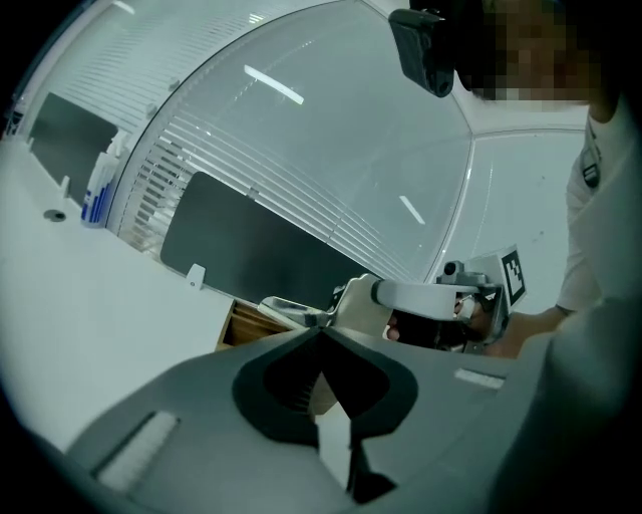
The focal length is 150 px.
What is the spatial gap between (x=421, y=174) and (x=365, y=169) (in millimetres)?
497

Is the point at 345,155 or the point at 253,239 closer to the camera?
the point at 253,239

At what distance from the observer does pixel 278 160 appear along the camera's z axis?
415mm

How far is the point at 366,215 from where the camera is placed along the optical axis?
24.65 inches

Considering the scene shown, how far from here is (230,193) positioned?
345 millimetres

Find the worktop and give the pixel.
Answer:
[80, 300]

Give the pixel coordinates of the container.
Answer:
(247, 324)

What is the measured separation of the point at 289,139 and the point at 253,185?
0.196 metres

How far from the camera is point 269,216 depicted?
1.330 feet

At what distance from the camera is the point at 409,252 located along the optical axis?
2.626ft

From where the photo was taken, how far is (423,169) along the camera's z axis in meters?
0.774

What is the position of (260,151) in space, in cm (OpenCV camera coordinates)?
(-18.4, -31.4, 38.3)

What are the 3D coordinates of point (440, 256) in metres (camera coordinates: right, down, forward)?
(0.578, 0.003, 0.627)

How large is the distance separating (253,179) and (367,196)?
0.451m

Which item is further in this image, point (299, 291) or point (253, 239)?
point (299, 291)

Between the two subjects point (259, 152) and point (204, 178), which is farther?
point (259, 152)

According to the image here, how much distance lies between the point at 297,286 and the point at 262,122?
1.761ft

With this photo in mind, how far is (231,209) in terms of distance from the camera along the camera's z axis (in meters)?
0.353

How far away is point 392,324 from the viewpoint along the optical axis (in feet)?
0.549
